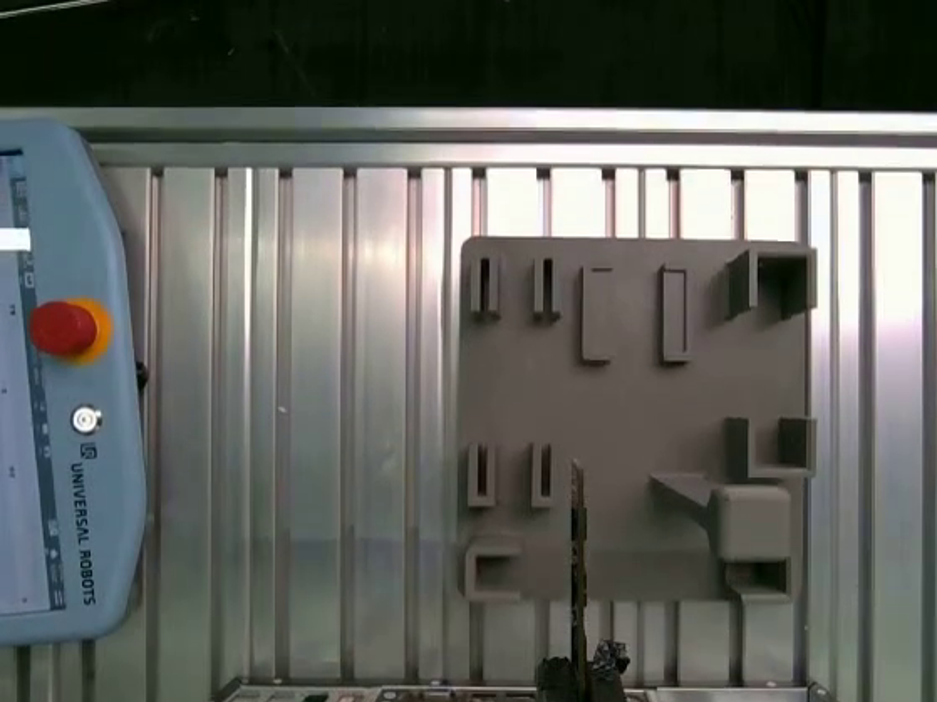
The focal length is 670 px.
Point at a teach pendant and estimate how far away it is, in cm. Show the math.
Location: (57, 384)
Edge pixels: (73, 131), (73, 640)
Span in pixels = 640 − 131 = 509 px
True span ≈ 28.6 cm
Distance = focal length × true span ÷ span in pixels = 670 × 28.6 ÷ 509 = 37.6 cm
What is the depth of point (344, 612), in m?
0.402
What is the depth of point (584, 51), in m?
1.205
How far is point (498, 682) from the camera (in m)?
0.400
